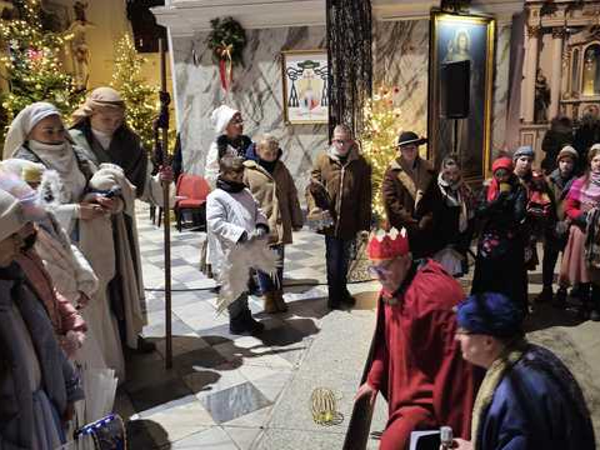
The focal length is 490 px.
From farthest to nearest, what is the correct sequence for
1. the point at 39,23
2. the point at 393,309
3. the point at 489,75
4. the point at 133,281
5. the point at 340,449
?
the point at 39,23 → the point at 489,75 → the point at 133,281 → the point at 340,449 → the point at 393,309

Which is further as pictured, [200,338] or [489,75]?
[489,75]

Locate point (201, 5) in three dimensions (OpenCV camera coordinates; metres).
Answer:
(-1.84, -4.14, 9.48)

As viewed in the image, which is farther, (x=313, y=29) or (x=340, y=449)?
(x=313, y=29)

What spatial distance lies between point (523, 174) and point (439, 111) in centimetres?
312

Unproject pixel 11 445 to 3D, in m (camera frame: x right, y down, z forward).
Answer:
(-1.06, 0.82, 1.90)

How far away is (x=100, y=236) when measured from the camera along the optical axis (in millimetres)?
3899

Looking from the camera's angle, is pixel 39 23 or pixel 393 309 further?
pixel 39 23

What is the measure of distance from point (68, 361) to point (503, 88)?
27.9 feet

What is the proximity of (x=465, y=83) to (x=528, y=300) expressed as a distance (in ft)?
8.88

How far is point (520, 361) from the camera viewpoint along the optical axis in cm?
172

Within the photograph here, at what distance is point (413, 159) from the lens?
16.9ft

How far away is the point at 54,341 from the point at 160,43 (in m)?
2.85

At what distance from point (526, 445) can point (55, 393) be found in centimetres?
189

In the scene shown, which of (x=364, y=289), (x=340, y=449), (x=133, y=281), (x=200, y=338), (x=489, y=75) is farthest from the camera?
(x=489, y=75)

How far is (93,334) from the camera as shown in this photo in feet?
12.2

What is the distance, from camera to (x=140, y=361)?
4.57 m

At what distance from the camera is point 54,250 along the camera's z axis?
3148 millimetres

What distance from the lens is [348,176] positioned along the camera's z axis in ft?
17.5

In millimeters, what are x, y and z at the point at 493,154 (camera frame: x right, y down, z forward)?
(3570, -1305, 8923)

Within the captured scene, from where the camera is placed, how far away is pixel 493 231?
15.4 feet

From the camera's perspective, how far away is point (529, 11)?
16891 mm

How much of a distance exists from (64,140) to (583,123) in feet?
31.6
